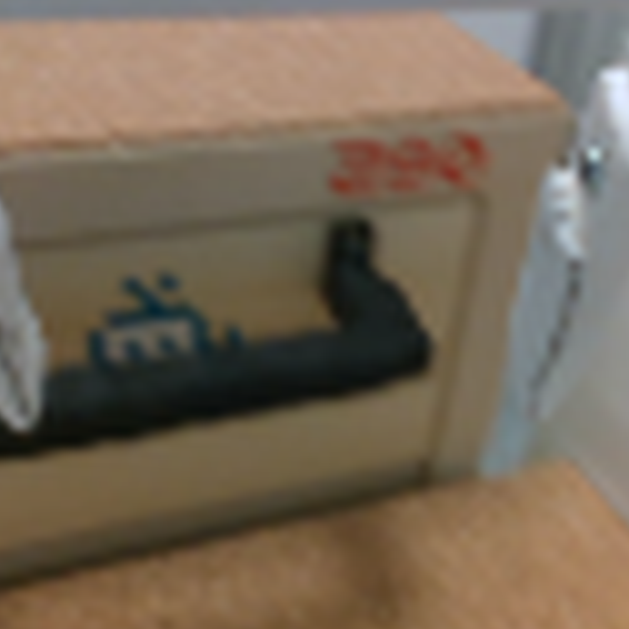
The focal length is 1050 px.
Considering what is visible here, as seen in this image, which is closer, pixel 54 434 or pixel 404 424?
pixel 54 434

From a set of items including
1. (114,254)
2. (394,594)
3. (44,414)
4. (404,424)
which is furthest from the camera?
(404,424)

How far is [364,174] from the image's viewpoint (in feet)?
1.566

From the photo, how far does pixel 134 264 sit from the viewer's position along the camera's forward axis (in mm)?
454

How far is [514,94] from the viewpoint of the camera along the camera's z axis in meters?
0.510

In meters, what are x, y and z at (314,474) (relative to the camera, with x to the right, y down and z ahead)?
(0.000, 0.088, 0.576)

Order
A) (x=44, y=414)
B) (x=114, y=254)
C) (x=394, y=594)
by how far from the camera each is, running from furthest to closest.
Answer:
(x=394, y=594)
(x=114, y=254)
(x=44, y=414)

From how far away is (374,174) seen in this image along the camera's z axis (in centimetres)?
47.9

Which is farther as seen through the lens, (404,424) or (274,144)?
(404,424)

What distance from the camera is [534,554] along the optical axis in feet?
1.852

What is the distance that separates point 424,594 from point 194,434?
0.143m

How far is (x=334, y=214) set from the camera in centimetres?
48.3

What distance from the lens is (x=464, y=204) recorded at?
1.681ft

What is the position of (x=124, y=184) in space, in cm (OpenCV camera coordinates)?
(-7.7, -5.3, 43.1)

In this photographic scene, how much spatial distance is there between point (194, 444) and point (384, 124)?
18.6 cm

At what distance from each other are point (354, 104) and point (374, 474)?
0.729 feet

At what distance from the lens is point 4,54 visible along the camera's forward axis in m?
0.477

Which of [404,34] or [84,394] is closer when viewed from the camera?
[84,394]

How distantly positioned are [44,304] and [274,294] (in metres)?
0.108

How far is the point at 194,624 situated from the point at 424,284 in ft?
0.661

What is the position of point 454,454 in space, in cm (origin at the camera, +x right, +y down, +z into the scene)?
(8.1, 8.1, 60.7)

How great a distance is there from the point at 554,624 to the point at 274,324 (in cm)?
20.7

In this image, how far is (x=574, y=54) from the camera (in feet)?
3.680
